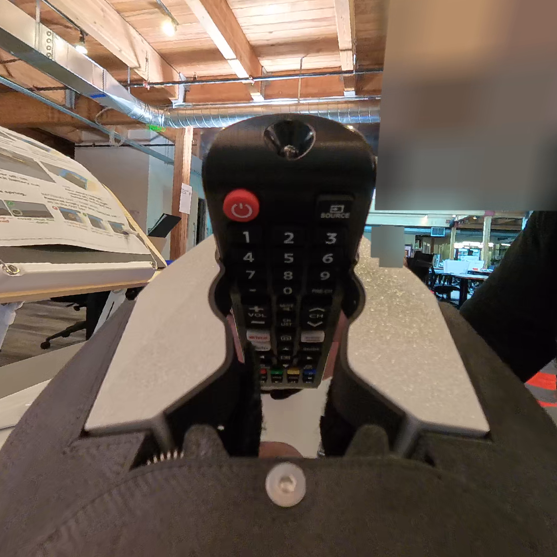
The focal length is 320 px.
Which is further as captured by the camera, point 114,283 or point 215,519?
point 114,283

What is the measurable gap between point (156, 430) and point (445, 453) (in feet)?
0.173

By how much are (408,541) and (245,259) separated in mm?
77

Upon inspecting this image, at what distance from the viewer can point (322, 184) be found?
0.083 metres

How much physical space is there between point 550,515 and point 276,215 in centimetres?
7.9

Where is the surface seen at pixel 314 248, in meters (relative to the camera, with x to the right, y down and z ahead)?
(0.011, -0.010, 0.099)

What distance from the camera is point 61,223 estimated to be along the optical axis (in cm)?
38.5

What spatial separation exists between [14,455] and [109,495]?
0.075 ft

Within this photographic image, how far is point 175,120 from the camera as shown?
14.275 feet

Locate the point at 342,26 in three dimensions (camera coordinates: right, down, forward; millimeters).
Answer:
(587, -2318, 2827)

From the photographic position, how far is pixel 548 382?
1.301 m

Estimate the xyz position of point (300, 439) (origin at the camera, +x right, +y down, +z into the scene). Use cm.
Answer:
(2.4, 17.8, 37.0)

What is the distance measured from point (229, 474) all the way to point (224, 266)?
0.207 feet

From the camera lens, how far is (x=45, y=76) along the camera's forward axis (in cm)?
452.8

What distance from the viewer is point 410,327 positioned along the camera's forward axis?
81 mm

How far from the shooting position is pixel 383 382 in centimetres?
6.9

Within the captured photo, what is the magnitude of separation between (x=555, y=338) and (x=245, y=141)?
17.36 inches

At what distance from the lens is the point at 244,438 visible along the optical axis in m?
0.109

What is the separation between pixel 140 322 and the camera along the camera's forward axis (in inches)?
3.34
